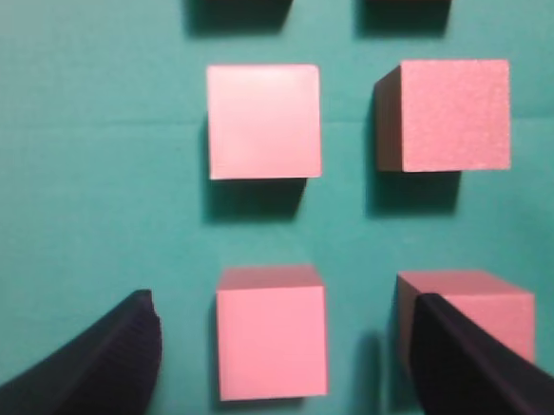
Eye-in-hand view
**In this picture, how far from the camera is the surface at 380,5?
[a] 15.2 cm
[b] 6.9 cm
[c] 22.6 cm
[d] 10.3 cm**
[a] 15.2 cm

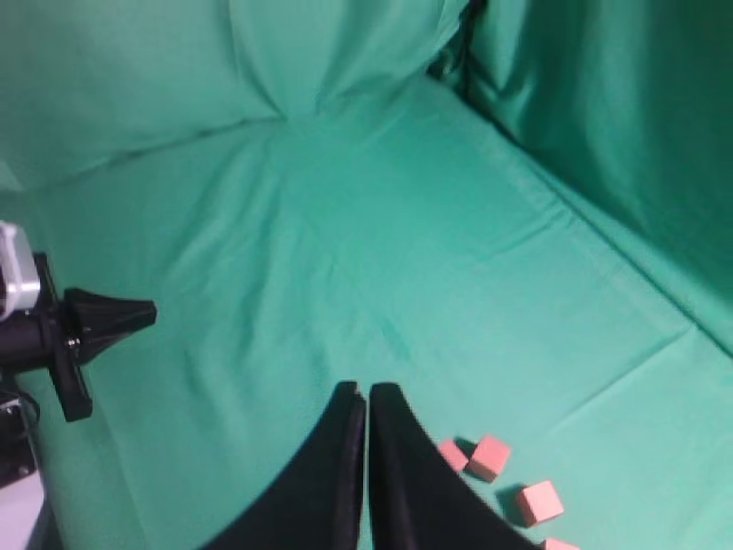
**In this picture, how far from the camera is the surface at 56,372?
[a] 84.8 cm
[b] 160.3 cm
[c] 44.9 cm**
[c] 44.9 cm

